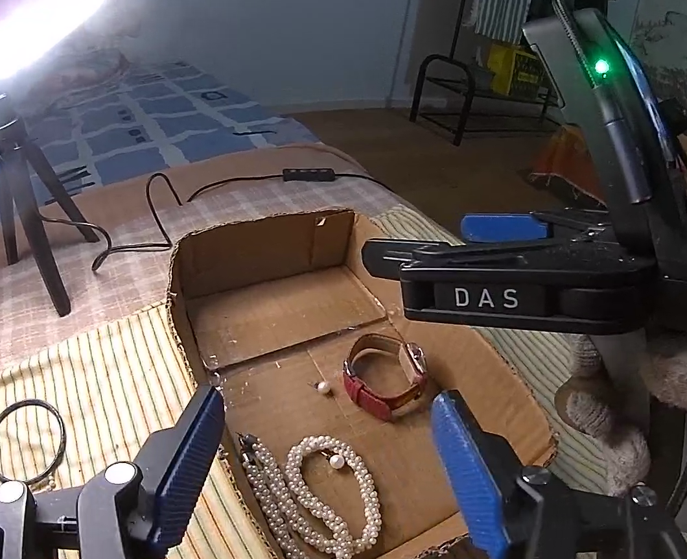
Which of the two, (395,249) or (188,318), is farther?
(188,318)

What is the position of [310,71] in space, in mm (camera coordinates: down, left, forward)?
(-984, 144, 1702)

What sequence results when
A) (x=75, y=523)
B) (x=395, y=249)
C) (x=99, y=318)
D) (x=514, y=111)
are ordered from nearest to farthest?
(x=75, y=523)
(x=395, y=249)
(x=99, y=318)
(x=514, y=111)

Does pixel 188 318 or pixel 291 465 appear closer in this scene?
pixel 291 465

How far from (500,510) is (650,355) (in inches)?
2.96

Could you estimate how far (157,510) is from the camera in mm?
65

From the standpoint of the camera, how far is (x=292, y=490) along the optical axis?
20.5 cm

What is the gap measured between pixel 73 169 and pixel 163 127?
21.3 cm

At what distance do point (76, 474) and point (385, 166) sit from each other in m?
1.396

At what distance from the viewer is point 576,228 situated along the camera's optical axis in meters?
0.168

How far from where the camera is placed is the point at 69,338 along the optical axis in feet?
0.892

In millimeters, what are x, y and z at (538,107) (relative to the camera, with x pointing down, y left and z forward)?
(-1305, -1487, 2569)

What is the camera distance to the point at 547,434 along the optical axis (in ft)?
0.655

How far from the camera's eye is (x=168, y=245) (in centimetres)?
37.9

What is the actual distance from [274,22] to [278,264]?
156.6 centimetres

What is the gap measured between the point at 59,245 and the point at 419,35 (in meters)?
2.102

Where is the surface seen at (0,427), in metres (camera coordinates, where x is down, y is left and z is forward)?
(0.106, 0.248, 0.195)

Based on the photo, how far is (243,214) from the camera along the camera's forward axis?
17.28 inches

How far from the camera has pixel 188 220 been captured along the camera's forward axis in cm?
41.7

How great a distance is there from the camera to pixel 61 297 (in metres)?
0.296

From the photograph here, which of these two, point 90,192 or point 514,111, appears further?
point 514,111

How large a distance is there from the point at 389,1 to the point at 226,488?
82.69 inches

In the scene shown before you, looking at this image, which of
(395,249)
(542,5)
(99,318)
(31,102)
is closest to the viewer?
(395,249)
